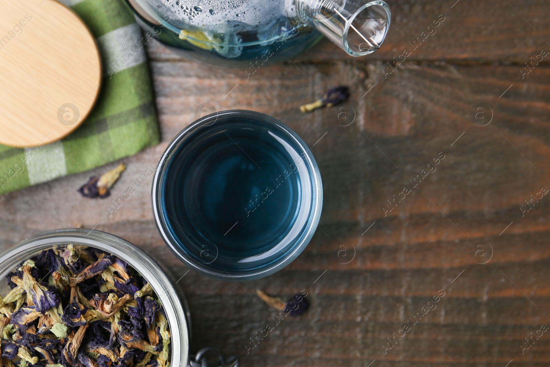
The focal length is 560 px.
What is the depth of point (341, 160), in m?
0.289
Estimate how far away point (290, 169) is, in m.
0.261
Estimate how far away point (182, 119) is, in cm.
28.7
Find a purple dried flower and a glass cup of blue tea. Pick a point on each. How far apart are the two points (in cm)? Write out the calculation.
Purple dried flower: at (328, 99), depth ~ 28.6 cm
Glass cup of blue tea: at (236, 196), depth ~ 26.1 cm
Offset across the image ~ 6.7 cm
Depth offset = 28.6 - 26.1 = 2.5 cm
Distance = sqrt(offset across the image**2 + depth offset**2) = sqrt(6.7**2 + 2.5**2) = 7.2 cm
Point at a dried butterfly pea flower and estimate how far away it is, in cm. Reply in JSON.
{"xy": [287, 306], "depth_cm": 29.1}
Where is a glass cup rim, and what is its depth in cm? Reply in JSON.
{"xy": [163, 170], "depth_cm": 25.1}
